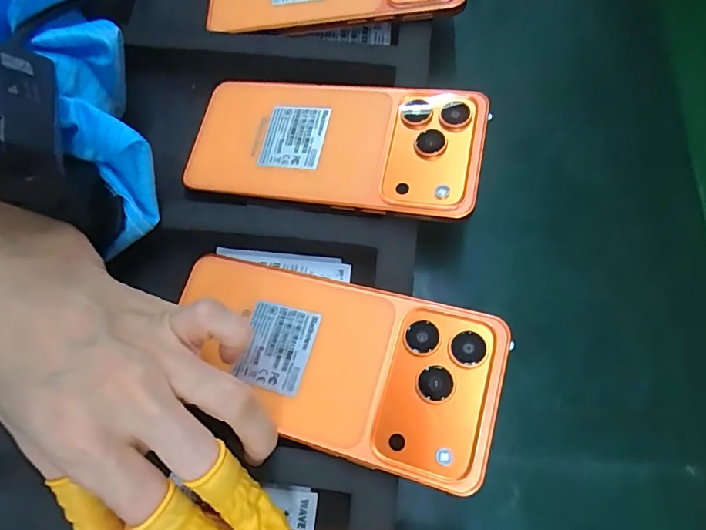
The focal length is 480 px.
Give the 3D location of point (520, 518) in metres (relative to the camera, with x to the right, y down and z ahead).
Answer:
(0.081, 0.122, 0.230)

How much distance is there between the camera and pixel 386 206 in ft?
0.799

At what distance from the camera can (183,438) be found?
0.175 m

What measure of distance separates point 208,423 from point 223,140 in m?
0.161

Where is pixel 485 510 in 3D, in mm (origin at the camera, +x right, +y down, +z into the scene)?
(65, 120, 233)

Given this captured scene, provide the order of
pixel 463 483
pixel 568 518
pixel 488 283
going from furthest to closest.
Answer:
pixel 488 283 > pixel 568 518 > pixel 463 483

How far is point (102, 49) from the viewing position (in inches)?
8.96

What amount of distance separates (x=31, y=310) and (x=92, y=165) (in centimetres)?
8.1

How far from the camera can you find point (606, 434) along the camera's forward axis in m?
0.242

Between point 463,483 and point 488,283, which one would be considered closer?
point 463,483

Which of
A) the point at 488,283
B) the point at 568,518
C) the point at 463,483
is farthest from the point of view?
the point at 488,283

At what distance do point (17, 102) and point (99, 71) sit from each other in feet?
0.245

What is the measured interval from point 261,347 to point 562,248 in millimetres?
181

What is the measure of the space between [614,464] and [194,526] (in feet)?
0.648

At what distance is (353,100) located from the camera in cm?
27.2

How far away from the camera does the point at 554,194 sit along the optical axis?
11.58 inches

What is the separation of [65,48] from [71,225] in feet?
0.282

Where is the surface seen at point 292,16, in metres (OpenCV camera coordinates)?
(-0.038, -0.155, 0.298)

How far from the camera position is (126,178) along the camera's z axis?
23.7cm

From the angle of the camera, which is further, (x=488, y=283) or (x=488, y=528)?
(x=488, y=283)

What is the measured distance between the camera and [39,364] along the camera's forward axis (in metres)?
0.176

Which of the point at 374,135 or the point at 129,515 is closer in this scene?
the point at 129,515

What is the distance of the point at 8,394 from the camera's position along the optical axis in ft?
0.574
